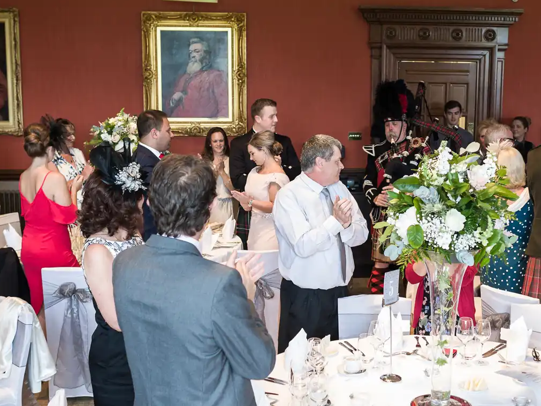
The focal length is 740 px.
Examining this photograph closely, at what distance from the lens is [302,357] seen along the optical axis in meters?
3.01

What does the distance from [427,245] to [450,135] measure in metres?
4.74

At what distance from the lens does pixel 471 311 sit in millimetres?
4187

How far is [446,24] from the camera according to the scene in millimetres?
8643

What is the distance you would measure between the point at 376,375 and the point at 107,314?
1140 mm

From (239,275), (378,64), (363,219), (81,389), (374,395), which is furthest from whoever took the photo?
(378,64)

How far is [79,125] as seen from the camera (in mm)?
9133

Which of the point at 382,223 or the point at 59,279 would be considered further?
the point at 59,279

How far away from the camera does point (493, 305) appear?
4055mm

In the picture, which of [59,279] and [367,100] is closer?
[59,279]

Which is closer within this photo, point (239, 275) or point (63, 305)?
point (239, 275)

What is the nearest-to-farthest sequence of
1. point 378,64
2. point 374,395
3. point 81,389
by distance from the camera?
point 374,395 → point 81,389 → point 378,64

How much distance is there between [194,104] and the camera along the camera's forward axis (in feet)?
29.4

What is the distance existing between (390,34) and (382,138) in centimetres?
127

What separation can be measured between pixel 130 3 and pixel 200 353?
24.4ft

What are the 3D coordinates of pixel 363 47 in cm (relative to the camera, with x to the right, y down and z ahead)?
(112, -185, 886)

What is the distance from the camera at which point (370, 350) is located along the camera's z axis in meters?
3.28

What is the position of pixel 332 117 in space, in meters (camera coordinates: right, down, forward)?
(0.75, -1.04, 9.01)

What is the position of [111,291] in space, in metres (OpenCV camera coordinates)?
(-0.64, 0.36, 3.12)

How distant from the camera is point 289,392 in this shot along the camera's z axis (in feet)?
9.74

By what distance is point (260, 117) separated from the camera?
265 inches

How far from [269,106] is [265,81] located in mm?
2327

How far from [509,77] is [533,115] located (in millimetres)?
567
